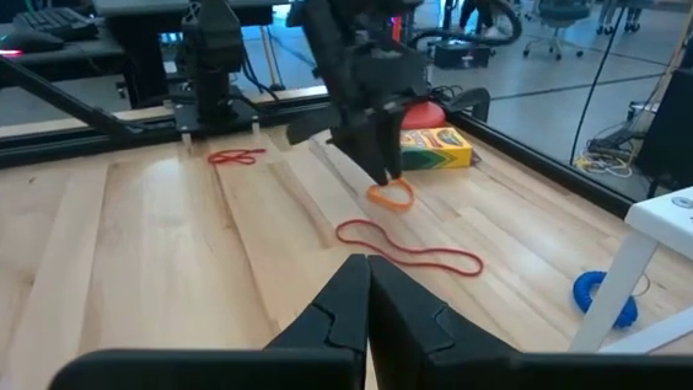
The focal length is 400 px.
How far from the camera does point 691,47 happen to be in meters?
2.355

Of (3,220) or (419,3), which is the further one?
(3,220)

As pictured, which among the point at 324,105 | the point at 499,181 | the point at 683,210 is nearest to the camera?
the point at 683,210

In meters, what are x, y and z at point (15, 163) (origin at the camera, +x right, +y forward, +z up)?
(-0.455, 0.527, 0.044)

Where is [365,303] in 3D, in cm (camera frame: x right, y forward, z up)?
(0.4, 7.5, -2.1)

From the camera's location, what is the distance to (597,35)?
4658 mm

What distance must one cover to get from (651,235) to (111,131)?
24.74 inches

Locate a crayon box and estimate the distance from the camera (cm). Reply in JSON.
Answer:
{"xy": [433, 149], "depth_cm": 52.2}

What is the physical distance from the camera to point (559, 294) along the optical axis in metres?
0.338

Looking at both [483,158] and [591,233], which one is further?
[483,158]

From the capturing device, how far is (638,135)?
2443 mm

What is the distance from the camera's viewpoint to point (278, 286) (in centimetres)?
34.3

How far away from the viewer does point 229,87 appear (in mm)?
613

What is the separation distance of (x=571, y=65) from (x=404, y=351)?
497.1cm

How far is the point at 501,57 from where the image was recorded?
4.551m

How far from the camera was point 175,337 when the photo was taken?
29.4cm

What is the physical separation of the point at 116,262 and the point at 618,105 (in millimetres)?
3765

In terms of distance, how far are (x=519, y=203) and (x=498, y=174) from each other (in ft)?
0.235
